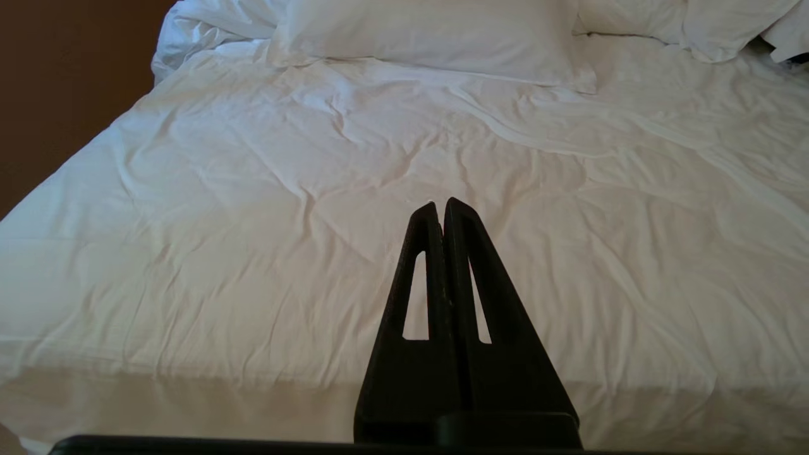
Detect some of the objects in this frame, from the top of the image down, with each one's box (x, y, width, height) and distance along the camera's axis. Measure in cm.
- white pillow: [271, 0, 324, 93], 91.6 cm
- white pillow: [684, 0, 114, 63], 96.9 cm
- white bed sheet: [0, 36, 809, 418], 55.4 cm

